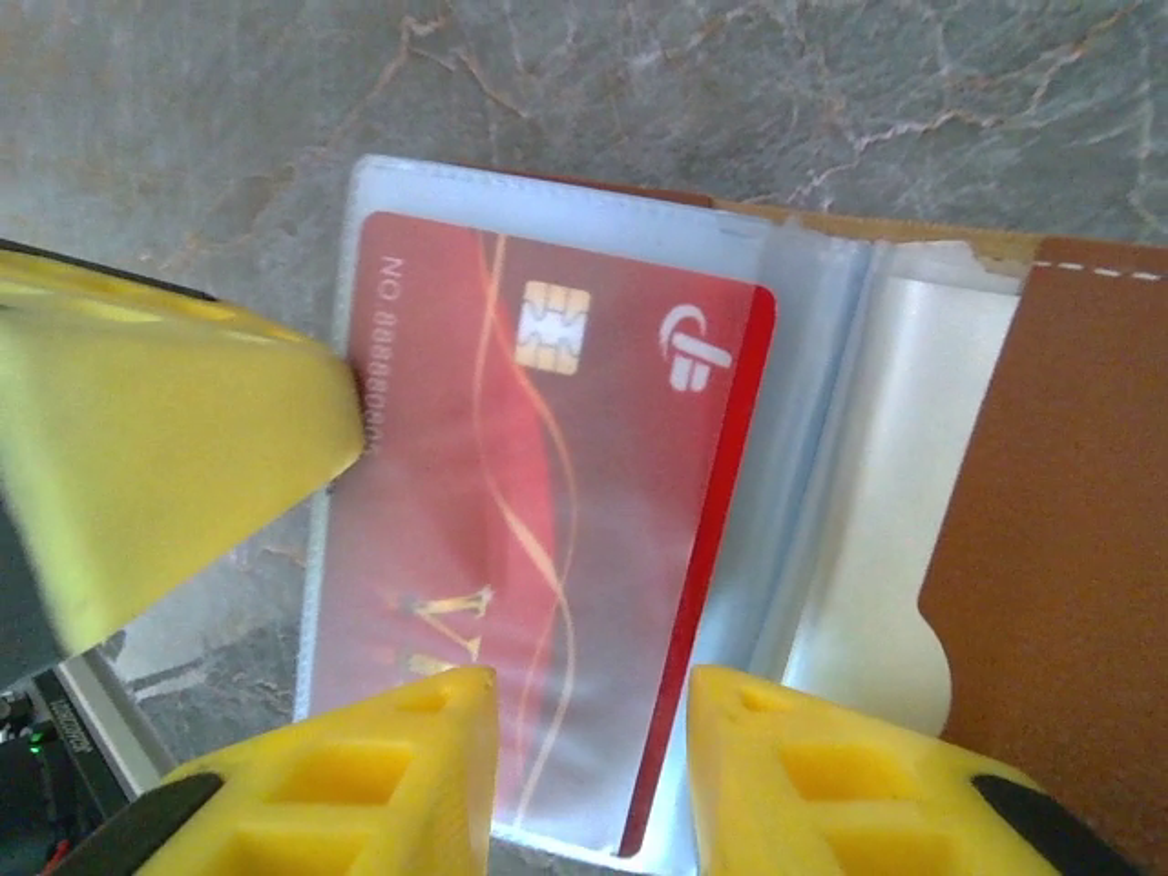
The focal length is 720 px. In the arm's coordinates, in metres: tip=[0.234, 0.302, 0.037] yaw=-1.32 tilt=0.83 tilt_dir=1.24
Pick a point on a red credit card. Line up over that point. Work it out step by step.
Red credit card: pixel (550, 550)
Where the gripper would land: (594, 700)
Gap right in the picture ≈ -0.002 m
Gap up in the picture ≈ 0.020 m
Picture right, in the arm's axes = (cos(yaw), sin(yaw)) = (cos(-1.32), sin(-1.32)) = (0.248, -0.969)
Picture up, in the arm's axes = (-sin(yaw), cos(yaw)) = (0.969, 0.248)
Move = gap right × picture right + gap up × picture up = -0.002 × (0.248, -0.969) + 0.020 × (0.969, 0.248) = (0.019, 0.007) m
Target = tip + move = (0.234, 0.302) + (0.019, 0.007) = (0.253, 0.309) m
Length of the move = √(0.019² + 0.007²) = 0.02025 m
Already lined up (within 0.02 m)? 0.02025 ≥ 0.02, so no
